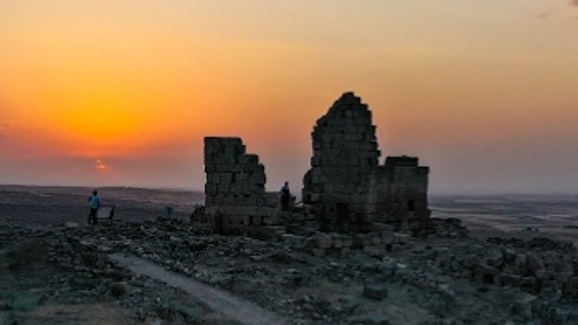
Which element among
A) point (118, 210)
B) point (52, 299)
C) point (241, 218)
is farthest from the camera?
point (118, 210)

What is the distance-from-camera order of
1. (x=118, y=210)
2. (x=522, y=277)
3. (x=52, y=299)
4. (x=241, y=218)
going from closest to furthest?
(x=52, y=299) → (x=522, y=277) → (x=241, y=218) → (x=118, y=210)

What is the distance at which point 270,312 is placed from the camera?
71.8ft

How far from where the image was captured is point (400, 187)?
36.6m

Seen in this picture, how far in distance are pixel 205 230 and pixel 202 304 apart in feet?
36.9

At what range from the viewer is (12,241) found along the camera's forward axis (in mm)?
26445

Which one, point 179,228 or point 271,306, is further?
point 179,228

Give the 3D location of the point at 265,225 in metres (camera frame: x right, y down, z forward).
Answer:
(-0.98, 2.80, 32.51)

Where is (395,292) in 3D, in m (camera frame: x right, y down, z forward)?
(3.75, 4.60, 25.18)

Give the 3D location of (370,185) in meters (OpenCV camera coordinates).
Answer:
(4.01, 1.14, 35.33)

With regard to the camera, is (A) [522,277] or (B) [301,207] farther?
(B) [301,207]

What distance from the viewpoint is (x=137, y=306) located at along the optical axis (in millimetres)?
20303

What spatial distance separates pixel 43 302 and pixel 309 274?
29.2ft

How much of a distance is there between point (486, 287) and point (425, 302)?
3769mm

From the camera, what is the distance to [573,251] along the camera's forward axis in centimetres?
3611

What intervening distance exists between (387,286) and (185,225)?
11.9 m

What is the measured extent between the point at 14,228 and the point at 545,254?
2301cm

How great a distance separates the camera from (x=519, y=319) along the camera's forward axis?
78.1 ft

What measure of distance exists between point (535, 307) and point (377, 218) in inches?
479

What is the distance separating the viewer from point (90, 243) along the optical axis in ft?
91.8

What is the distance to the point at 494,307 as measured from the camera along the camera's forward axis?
2487 centimetres

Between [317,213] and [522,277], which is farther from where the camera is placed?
[317,213]

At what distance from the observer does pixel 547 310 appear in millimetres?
24277
